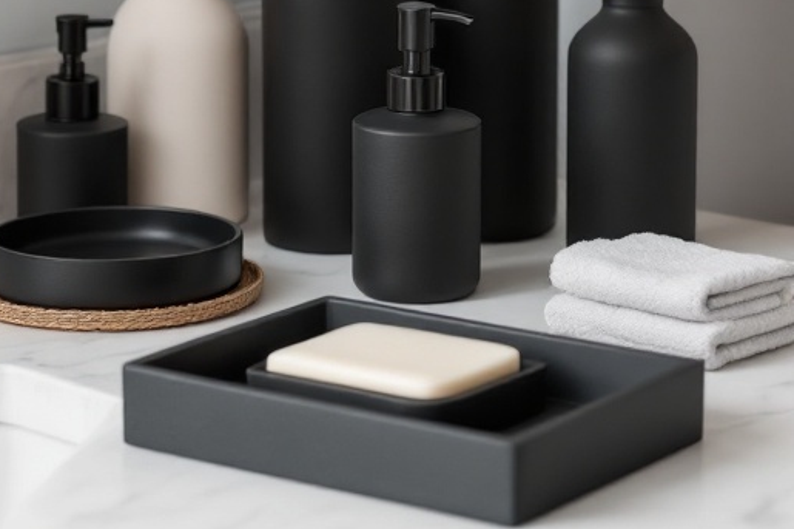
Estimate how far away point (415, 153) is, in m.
1.627
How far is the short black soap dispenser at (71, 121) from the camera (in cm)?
169.3
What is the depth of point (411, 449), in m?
1.434
